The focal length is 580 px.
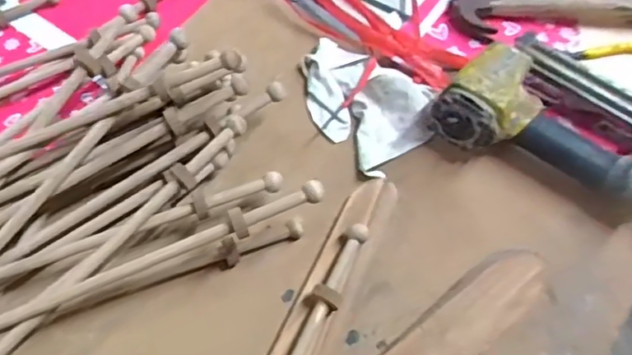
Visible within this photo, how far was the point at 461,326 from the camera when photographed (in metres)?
0.468

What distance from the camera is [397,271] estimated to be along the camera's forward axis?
0.500 meters

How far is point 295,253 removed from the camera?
0.509m

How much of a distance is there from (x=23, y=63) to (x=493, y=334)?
540mm

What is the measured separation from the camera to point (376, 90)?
0.569 meters

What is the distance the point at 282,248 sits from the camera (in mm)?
511

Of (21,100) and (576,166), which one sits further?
(21,100)

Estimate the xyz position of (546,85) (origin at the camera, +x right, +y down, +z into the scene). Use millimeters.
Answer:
(216, -88, 580)

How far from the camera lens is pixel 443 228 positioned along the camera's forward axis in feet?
1.728

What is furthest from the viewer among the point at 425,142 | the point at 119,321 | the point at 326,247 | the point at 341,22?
the point at 341,22

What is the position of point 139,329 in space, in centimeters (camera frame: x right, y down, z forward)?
(-14.6, 12.6, 46.3)

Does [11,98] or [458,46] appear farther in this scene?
[458,46]

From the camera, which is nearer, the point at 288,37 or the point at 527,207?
the point at 527,207

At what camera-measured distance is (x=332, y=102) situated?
0.574 m

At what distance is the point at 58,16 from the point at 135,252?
1.031 feet

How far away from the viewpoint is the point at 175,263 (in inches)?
19.07

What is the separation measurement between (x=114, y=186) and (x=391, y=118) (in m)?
0.269

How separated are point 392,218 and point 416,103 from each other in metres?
0.124

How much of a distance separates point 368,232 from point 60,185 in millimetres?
261

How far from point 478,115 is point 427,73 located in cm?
9.2

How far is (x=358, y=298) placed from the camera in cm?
48.9

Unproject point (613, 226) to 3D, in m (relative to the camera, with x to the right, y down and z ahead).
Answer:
(0.250, 0.041, 0.526)

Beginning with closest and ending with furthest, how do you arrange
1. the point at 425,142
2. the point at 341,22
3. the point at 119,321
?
1. the point at 119,321
2. the point at 425,142
3. the point at 341,22
